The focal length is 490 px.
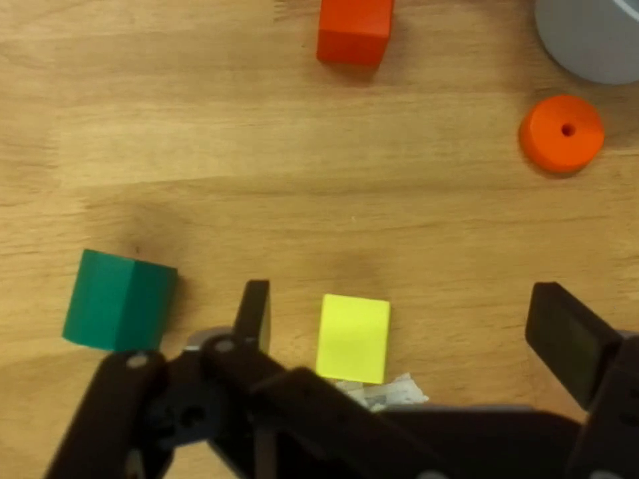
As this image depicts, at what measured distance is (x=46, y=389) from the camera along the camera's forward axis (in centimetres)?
22.0

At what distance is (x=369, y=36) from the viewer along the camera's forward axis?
0.220 meters

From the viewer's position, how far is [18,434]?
8.54 inches

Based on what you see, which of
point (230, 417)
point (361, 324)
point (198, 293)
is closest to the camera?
point (230, 417)

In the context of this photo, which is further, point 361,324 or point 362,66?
point 362,66

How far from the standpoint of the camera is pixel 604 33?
0.688 feet

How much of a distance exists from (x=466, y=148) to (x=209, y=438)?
0.614 ft

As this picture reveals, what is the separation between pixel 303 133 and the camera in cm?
24.1

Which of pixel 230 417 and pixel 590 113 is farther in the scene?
pixel 590 113

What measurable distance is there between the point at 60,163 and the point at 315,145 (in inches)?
4.88

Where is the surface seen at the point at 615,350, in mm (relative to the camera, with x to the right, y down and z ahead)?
(71, 27, 120)

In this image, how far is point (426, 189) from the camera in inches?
9.49

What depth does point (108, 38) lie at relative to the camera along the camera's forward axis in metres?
0.242

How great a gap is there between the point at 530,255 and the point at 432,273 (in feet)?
0.160

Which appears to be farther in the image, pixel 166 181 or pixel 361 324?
pixel 166 181

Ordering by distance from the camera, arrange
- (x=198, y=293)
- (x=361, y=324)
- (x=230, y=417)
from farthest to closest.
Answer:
(x=198, y=293) → (x=361, y=324) → (x=230, y=417)

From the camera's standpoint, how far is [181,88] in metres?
0.241

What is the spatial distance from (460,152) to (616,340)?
0.450 ft

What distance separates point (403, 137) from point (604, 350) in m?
0.146

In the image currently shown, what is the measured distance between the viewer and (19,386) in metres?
0.219

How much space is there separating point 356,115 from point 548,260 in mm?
117

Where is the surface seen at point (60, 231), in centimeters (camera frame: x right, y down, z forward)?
(-12.3, -0.4, 22.9)

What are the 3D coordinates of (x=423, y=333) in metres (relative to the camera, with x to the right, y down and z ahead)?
(0.049, 0.045, 0.232)
